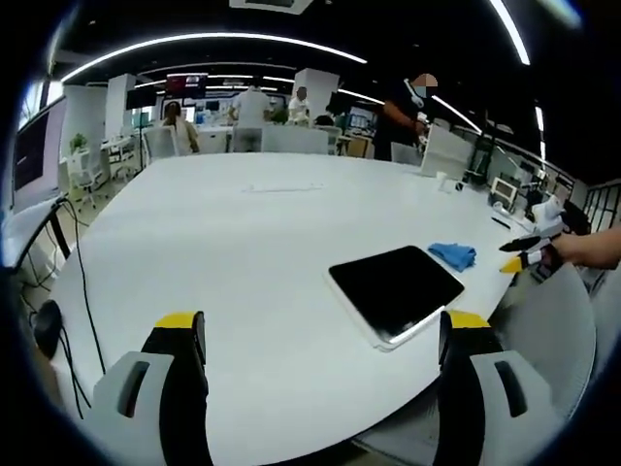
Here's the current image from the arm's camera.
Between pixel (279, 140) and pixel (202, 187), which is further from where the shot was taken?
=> Pixel (279, 140)
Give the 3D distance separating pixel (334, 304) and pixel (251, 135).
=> 2.174 metres
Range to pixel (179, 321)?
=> 0.080 metres
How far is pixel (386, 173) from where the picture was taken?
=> 1.174 metres
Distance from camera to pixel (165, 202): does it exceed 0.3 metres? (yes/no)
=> Yes
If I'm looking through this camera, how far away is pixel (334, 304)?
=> 0.284 metres
